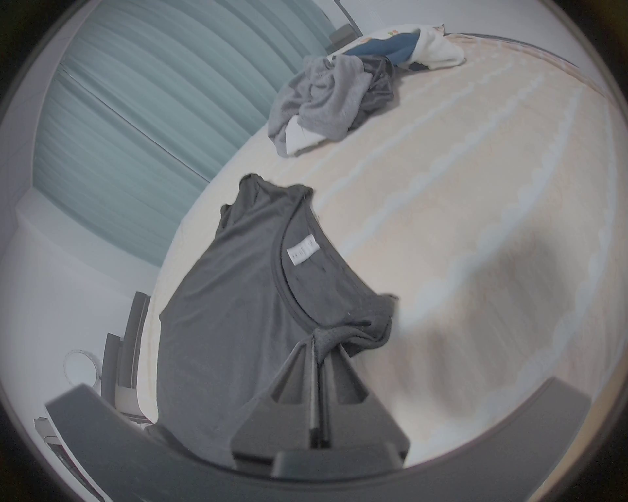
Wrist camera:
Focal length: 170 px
Distance of pixel (207, 221) from the lens?
Options: 53.5 cm | 116.9 cm | 255.7 cm | 559.1 cm
=> 53.5 cm
I want to know how far pixel (455, 344) is from the camera.
Options: 2.8 cm | 7.2 cm | 11.5 cm | 4.4 cm
=> 7.2 cm
How far away does pixel (280, 180) sit from the point where this was shot?
Options: 92.6 cm | 163.5 cm | 52.5 cm | 29.7 cm
=> 29.7 cm
Given pixel (311, 112) and pixel (361, 224), return the one farther from the camera.
Options: pixel (311, 112) | pixel (361, 224)
=> pixel (311, 112)
Calculate the distance from pixel (333, 138) to pixel (455, 344).
Options: 28.4 cm | 45.2 cm | 17.9 cm | 71.9 cm
=> 28.4 cm
Give the 3D distance separating pixel (311, 112) and pixel (361, 224).
Options: 20.5 cm | 95.0 cm | 44.2 cm | 204.3 cm
=> 20.5 cm
4.5 cm — is pixel (382, 352) closer than that to the camera?
Options: Yes | No
=> No
